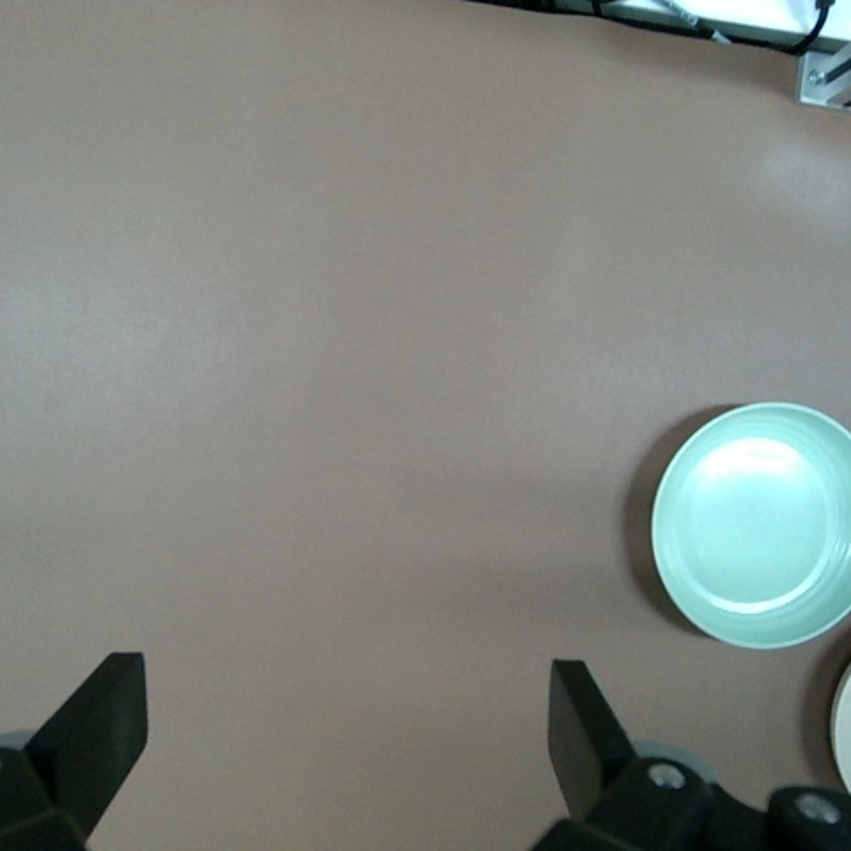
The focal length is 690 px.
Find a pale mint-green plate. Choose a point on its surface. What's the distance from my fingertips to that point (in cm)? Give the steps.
Where the fingertips would meet: at (348, 692), depth ≈ 16.4 cm
Pale mint-green plate: at (770, 509), depth ≈ 56.7 cm
Ahead = object depth - fingertip depth = 56.7 - 16.4 = 40.3 cm
Right of the fingertips ≈ 32.4 cm
Down from the fingertips ≈ 0.1 cm
Straight-line distance = √(ahead² + right² + down²) = √(40.3² + 32.4² + 0.1²) = 51.7 cm
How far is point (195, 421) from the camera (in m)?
0.533
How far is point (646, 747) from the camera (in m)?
0.571
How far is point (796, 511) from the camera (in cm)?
56.9
